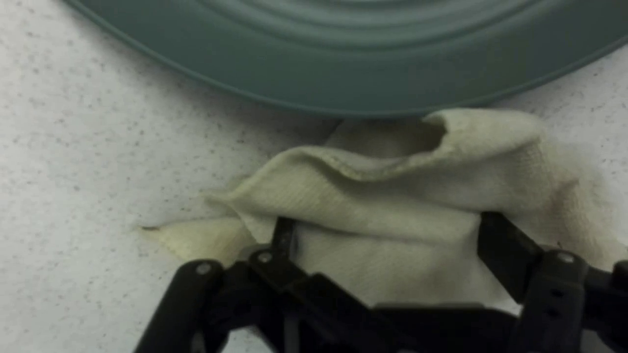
> So is the surface at <250, 203> further from the camera than 200 mm, would you say? (yes/no)
no
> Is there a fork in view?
No, there is no fork in view.
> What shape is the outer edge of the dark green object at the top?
Curved, like part of a circle
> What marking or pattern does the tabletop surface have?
Small grey speckles
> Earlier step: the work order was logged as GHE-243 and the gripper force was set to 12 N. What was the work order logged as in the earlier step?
The work order was logged as GHE-243.
> From where this photo was taken, how far away is the surface at <107, 268>, in millimetres?
183
